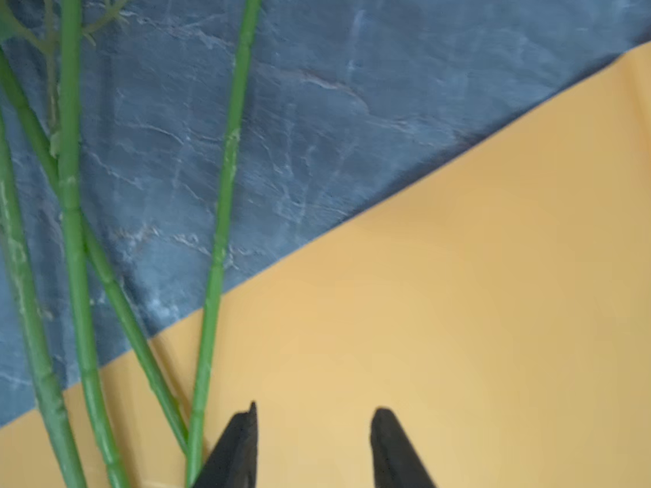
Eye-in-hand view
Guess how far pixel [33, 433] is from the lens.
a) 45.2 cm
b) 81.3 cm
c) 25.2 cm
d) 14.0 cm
d
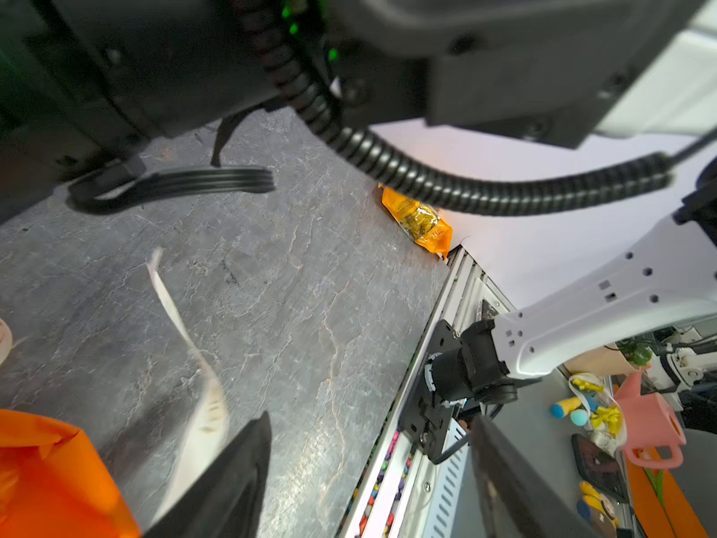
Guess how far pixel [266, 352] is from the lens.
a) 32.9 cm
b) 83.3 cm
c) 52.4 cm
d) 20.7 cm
a
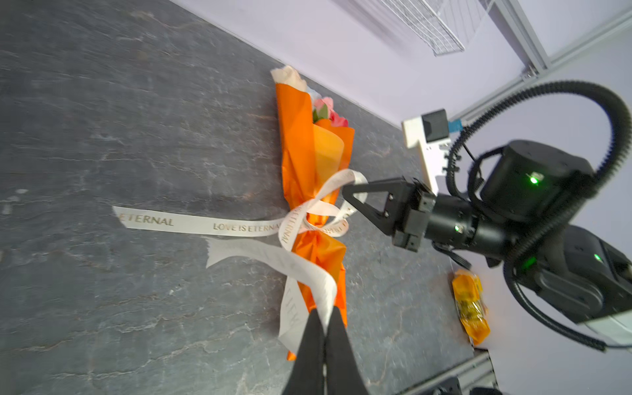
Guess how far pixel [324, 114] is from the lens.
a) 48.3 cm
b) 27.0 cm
a
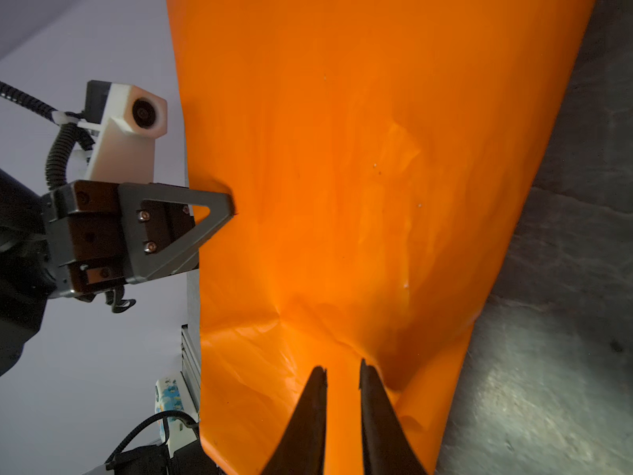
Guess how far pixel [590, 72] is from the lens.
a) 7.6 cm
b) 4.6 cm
a
